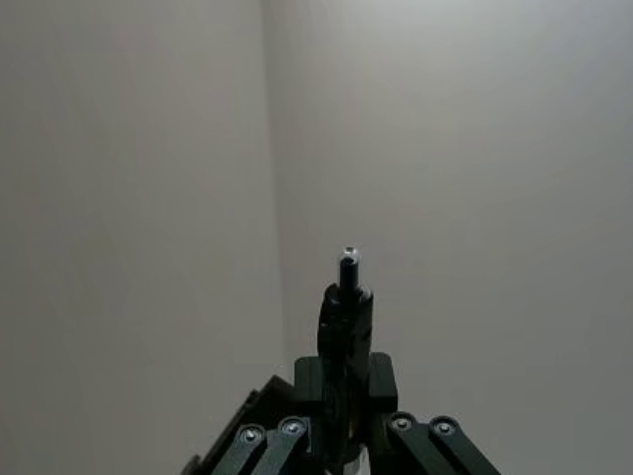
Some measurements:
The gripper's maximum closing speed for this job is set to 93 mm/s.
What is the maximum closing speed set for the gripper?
93 mm/s
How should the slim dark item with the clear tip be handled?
Keep a steady, gentle grip on its body and avoid knocking the clear tip.
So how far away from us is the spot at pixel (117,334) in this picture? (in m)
0.746
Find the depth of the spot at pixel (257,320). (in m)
0.915
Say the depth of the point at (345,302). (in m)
0.131
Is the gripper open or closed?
Its jaws are closed around a dark object.
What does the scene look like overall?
Black gripper parts rise from the bottom of the view, with a slim dark object with a clear, shiny tip standing upright between them. Behind is a plain, pale grey wall with a vertical corner line. The light is brighter towards the upper right.
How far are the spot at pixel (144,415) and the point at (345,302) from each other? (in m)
0.710
